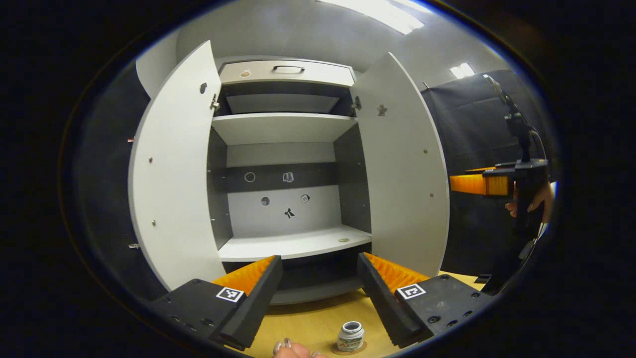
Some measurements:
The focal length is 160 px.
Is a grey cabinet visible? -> Yes.
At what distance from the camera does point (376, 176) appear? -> 43 centimetres.
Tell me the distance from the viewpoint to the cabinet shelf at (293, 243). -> 49 centimetres.
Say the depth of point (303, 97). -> 57 centimetres.
